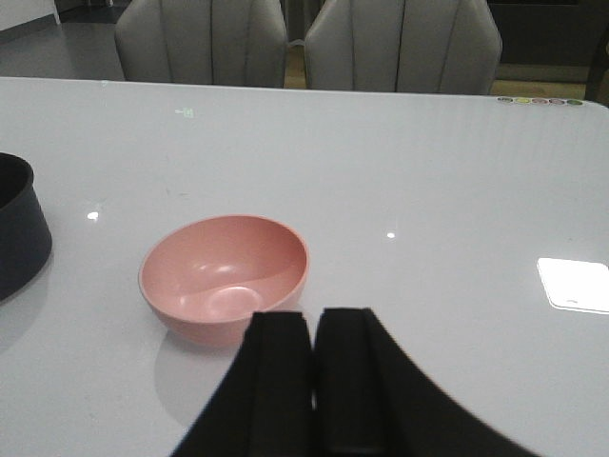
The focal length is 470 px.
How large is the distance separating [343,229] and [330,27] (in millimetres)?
825

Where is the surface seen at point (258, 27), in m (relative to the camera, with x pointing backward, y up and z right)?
(-1.243, 0.501, -0.114)

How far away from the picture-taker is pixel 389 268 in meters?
0.46

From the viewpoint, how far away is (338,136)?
0.71 metres

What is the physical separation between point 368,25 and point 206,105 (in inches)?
23.36

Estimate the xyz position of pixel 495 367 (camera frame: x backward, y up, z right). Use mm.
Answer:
(-358, -114, 147)

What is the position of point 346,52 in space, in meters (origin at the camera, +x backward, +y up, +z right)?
(-1.213, 0.424, 0.117)

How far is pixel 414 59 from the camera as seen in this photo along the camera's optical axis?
121.9 cm

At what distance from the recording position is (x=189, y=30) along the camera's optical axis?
1.33 m

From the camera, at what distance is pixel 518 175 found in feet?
1.98

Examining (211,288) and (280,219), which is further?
(280,219)

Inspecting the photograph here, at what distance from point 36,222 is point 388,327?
13.29 inches

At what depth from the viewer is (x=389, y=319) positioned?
1.311 feet

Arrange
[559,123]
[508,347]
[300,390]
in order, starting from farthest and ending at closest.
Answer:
[559,123] > [508,347] > [300,390]

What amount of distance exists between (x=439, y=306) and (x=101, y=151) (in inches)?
20.25

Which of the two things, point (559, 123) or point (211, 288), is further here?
point (559, 123)

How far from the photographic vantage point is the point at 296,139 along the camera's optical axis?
70.3 cm

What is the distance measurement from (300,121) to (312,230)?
306 mm

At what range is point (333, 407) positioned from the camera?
0.09m

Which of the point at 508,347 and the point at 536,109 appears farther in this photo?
the point at 536,109

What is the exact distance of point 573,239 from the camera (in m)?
0.49

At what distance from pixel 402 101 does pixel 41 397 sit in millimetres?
695

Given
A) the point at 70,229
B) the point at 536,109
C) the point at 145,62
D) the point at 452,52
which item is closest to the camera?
the point at 70,229
